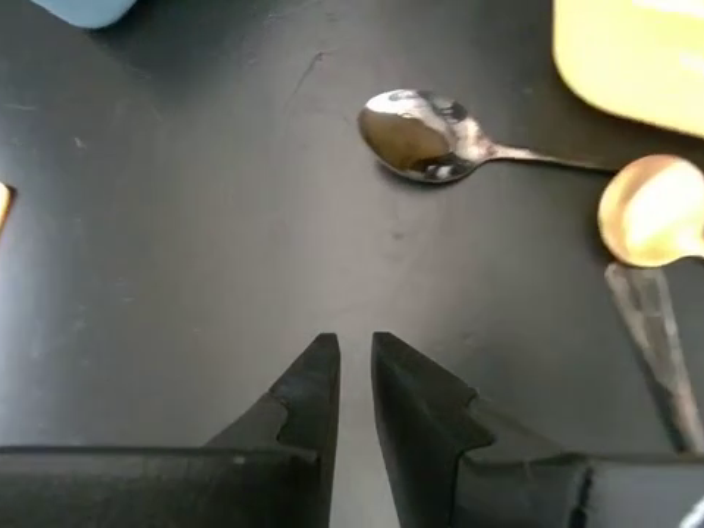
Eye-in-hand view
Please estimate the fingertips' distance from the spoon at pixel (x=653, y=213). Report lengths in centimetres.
13.3
